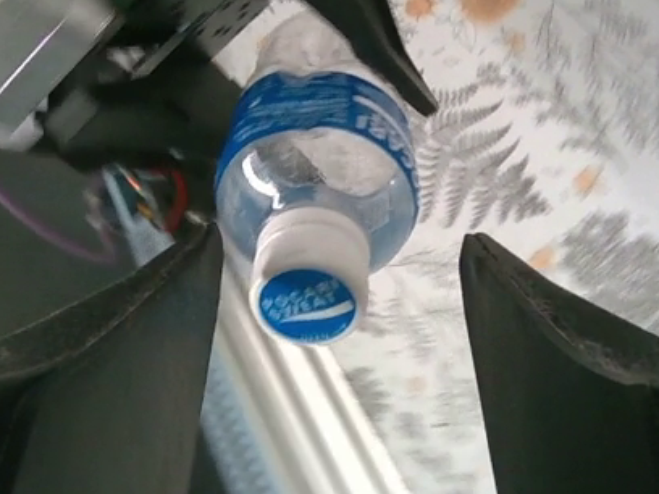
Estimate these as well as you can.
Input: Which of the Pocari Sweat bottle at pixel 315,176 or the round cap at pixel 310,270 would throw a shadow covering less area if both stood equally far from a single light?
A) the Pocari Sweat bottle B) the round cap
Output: B) the round cap
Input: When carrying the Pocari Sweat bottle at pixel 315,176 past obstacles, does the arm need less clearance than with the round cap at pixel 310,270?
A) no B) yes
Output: A) no
